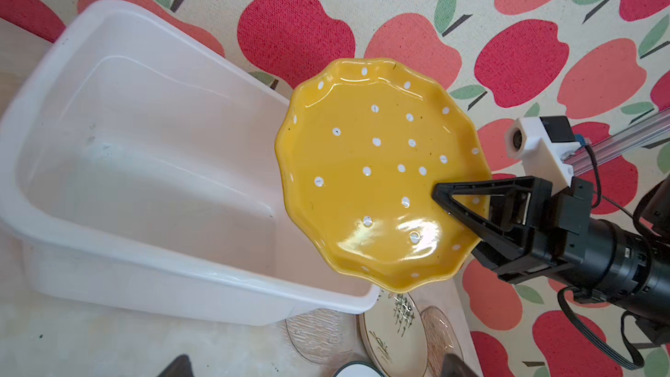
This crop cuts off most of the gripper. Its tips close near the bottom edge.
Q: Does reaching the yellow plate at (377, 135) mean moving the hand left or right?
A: right
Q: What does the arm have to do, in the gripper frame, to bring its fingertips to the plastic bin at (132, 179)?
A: 9.0 inches to the left, 2.9 inches down, 11.6 inches forward
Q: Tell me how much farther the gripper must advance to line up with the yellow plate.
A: approx. 8.4 inches
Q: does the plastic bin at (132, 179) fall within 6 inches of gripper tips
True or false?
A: false
